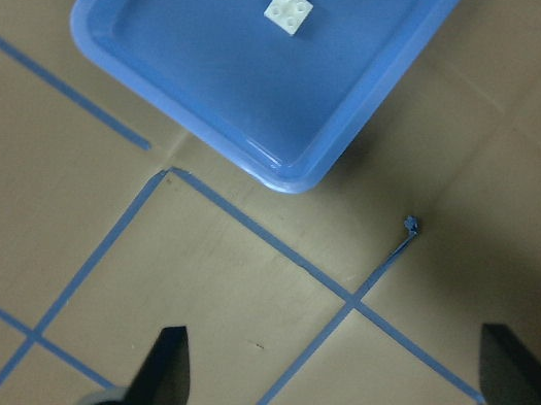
So is the small white square plastic brick left of the fingers, or right of them? Answer: left
In the gripper's camera frame: up or down to point at the small white square plastic brick? Answer: up
How far forward, along the gripper's axis, is the small white square plastic brick from the tips of the jaws? Answer: 28.9 cm
